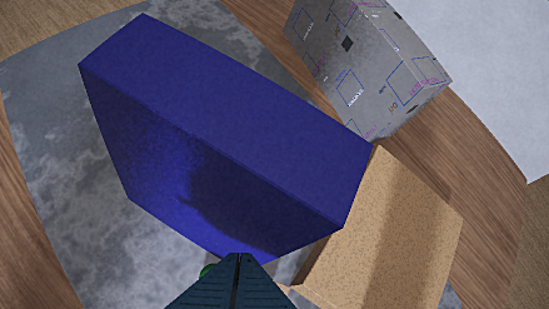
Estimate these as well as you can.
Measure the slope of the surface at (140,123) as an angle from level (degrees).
90 degrees

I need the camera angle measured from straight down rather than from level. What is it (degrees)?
32 degrees

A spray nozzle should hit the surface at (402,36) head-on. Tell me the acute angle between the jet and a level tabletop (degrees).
90 degrees

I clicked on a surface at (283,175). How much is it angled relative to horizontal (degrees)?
0 degrees

